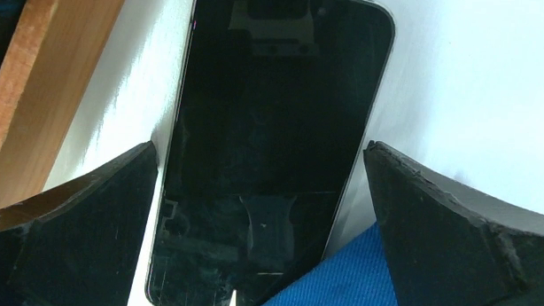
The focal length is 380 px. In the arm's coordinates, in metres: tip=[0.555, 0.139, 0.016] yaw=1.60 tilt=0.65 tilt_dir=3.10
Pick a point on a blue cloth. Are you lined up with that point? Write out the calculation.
Blue cloth: pixel (334, 282)
Where the gripper would land, going straight down: (260, 149)
Offset right in the picture ≈ 0.028 m
Offset up in the picture ≈ -0.052 m
Picture right, in the arm's axes = (cos(yaw), sin(yaw)) = (cos(1.60), sin(1.60)) = (-0.029, 1.000)
Picture up, in the arm's axes = (-sin(yaw), cos(yaw)) = (-1.000, -0.029)
Move = offset right * picture right + offset up * picture up = 0.028 * (-0.029, 1.000) + (-0.052) * (-1.000, -0.029) = (0.051, 0.030) m
Target = tip + move = (0.555, 0.139) + (0.051, 0.030) = (0.606, 0.169) m
Length of the move = sqrt(0.051^2 + 0.030^2) = 0.059 m
Lined up (within 0.02 m)? 0.059 >= 0.02, so no
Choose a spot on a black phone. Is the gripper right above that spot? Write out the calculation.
Black phone: pixel (272, 113)
Where the gripper would land, going straight down: (260, 149)
Offset right in the picture ≈ 0.004 m
Offset up in the picture ≈ 0.014 m
Picture right, in the arm's axes = (cos(yaw), sin(yaw)) = (cos(1.60), sin(1.60)) = (-0.029, 1.000)
Picture up, in the arm's axes = (-sin(yaw), cos(yaw)) = (-1.000, -0.029)
Move = offset right * picture right + offset up * picture up = 0.004 * (-0.029, 1.000) + 0.014 * (-1.000, -0.029) = (-0.014, 0.004) m
Target = tip + move = (0.555, 0.139) + (-0.014, 0.004) = (0.541, 0.143) m
Length of the move = sqrt((-0.014)^2 + 0.004^2) = 0.015 m
Lined up (within 0.02 m)? 0.015 < 0.02, so yes
